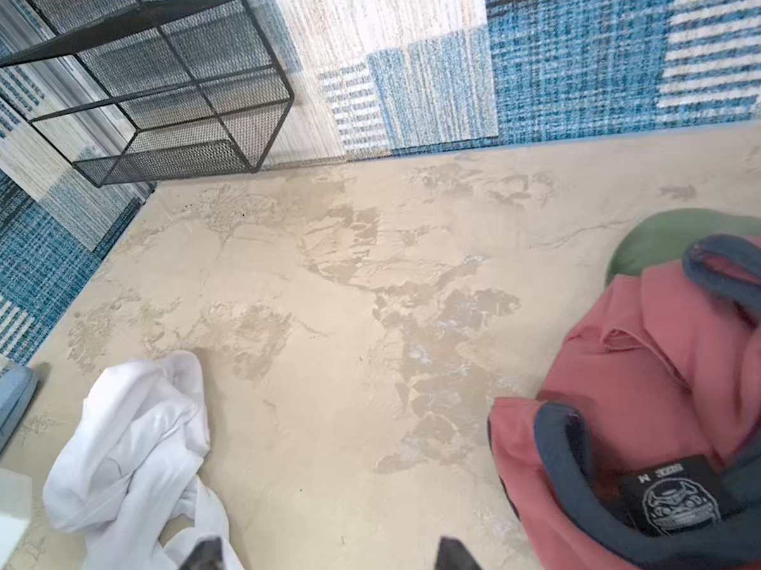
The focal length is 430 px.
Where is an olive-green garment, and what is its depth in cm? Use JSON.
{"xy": [658, 240], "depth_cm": 30.7}
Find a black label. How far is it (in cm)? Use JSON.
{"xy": [675, 498], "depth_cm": 18.8}
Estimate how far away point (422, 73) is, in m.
0.46
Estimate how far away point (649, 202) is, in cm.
34.8
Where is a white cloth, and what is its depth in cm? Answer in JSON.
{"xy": [122, 482], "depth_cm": 36.5}
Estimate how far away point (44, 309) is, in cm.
70.9
